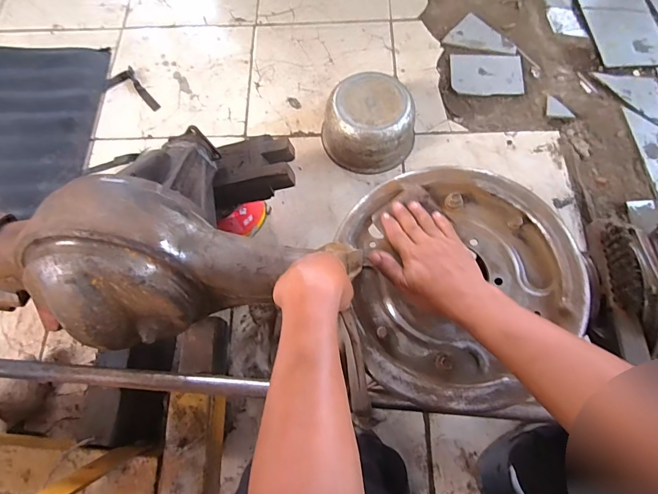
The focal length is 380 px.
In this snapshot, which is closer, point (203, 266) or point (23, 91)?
point (203, 266)

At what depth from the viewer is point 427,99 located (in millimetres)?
1004

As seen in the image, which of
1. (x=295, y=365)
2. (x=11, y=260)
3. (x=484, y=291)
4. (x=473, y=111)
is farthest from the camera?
(x=473, y=111)

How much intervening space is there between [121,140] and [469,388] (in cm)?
99.7

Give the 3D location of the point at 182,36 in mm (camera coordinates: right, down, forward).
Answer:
(-431, -617, 1114)

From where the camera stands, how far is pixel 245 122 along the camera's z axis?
3.284 ft

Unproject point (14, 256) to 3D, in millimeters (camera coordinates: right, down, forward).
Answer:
(-403, 12, 486)

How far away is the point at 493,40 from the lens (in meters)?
1.06

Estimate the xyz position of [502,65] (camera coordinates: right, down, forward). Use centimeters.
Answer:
(46.7, -48.6, 101.7)

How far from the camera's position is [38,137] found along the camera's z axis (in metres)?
0.97

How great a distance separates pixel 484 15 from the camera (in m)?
1.11

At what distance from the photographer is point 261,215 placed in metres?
0.88

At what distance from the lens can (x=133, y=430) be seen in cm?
62.0

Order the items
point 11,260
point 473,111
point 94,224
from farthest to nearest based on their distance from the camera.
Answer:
point 473,111, point 11,260, point 94,224

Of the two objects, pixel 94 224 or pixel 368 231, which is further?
pixel 368 231

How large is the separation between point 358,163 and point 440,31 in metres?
0.52

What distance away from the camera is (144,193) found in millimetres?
475

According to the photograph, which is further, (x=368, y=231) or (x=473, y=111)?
(x=473, y=111)

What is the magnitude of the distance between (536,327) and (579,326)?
0.389ft

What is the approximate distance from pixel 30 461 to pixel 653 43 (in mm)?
1662

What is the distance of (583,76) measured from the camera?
1017 millimetres

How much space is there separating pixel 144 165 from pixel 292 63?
2.147ft

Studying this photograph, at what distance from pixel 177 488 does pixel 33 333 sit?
50.9 centimetres
